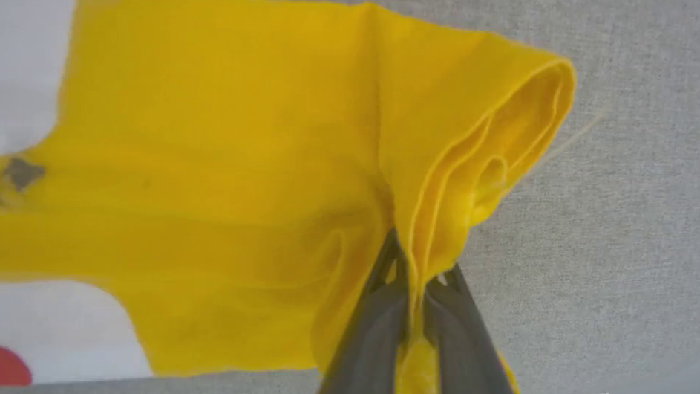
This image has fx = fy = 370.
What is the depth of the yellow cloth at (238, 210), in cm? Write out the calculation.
True size ≈ 12.6 cm
Opposite edges: (218, 370), (266, 0)
Size in the image = √((266 − 218)² + (370 − 0)²) = 373 px
Depth = focal length × true size / size in the image = 370 × 12.6 / 373 = 12.5 cm
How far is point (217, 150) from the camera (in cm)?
11.3
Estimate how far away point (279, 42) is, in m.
0.11
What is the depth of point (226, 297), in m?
0.13
